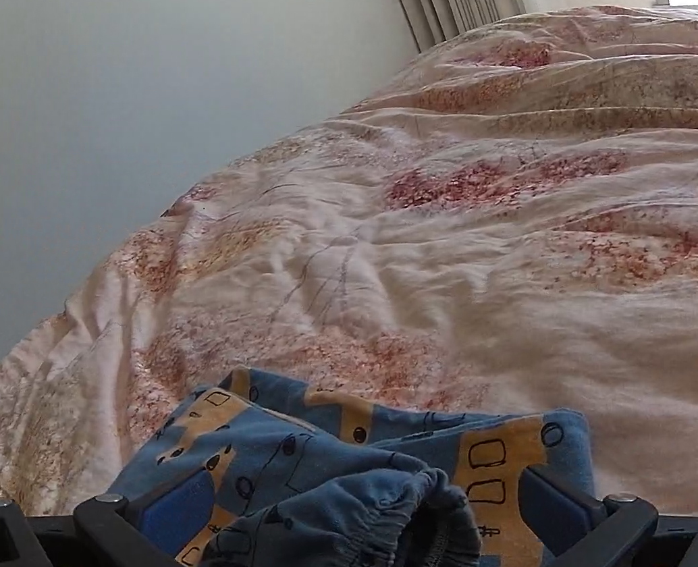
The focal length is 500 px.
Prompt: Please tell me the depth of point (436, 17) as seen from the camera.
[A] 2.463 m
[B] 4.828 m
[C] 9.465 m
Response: [A]

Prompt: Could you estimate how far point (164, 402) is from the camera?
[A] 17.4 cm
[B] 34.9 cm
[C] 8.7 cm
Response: [B]

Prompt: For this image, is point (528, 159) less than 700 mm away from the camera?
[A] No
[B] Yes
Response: [B]

